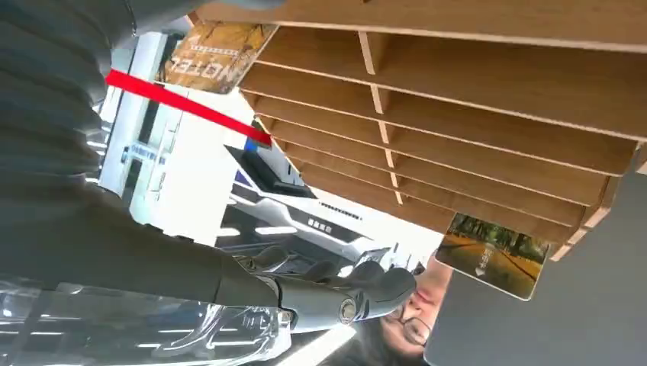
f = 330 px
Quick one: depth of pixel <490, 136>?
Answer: Its depth is about 14.6 cm.
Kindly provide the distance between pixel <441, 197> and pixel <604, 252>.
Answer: The distance is about 15.5 cm.
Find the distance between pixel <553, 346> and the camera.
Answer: I'd estimate 24.1 cm.
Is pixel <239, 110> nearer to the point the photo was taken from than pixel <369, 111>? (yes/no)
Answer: No.
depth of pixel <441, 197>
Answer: Estimated at 21.7 cm.
